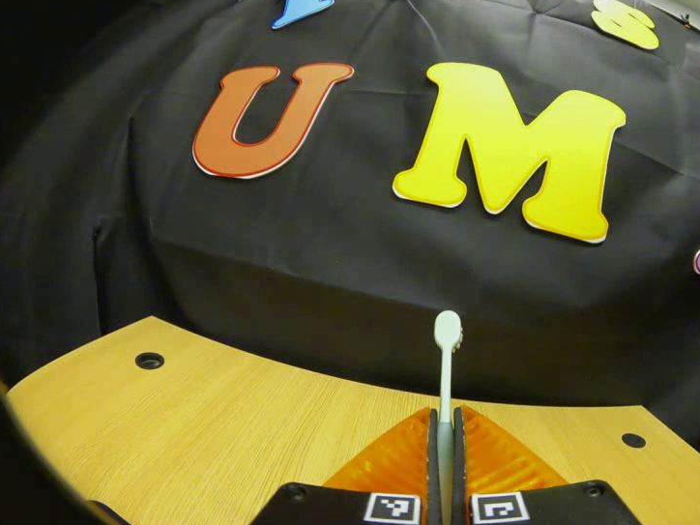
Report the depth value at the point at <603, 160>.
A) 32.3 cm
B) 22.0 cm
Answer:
A)
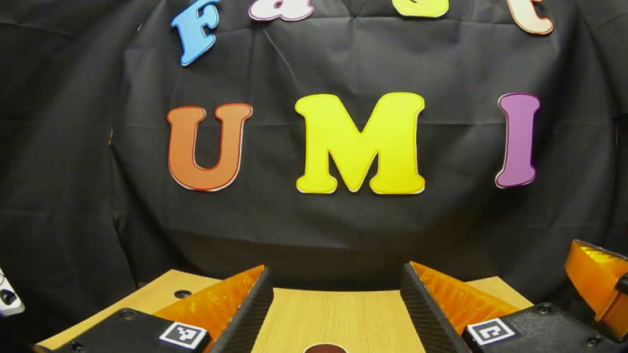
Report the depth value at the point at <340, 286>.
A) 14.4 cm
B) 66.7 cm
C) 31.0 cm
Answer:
B)
